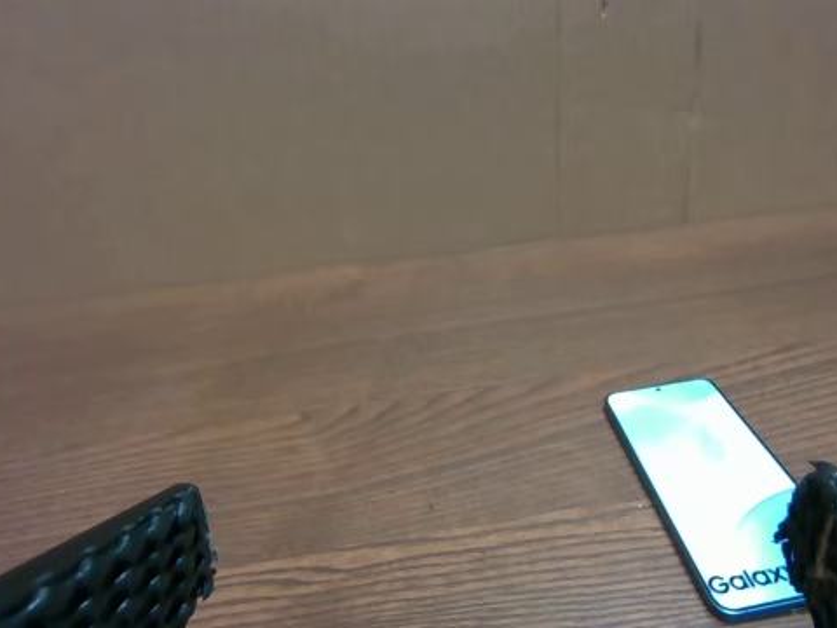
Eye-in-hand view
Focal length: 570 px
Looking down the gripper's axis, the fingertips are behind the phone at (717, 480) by 0.163 meters.
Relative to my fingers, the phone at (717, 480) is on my right.
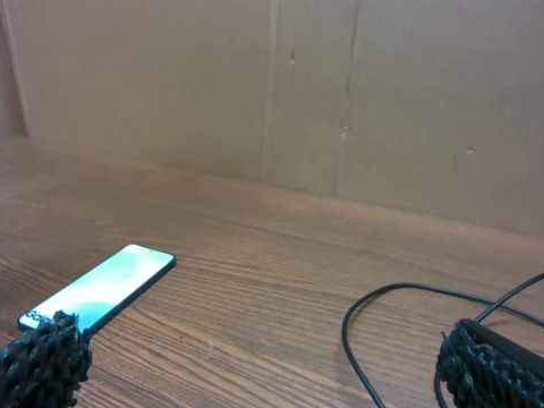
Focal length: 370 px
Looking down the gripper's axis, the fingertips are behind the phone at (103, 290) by 0.241 meters.
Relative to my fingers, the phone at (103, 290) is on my left.
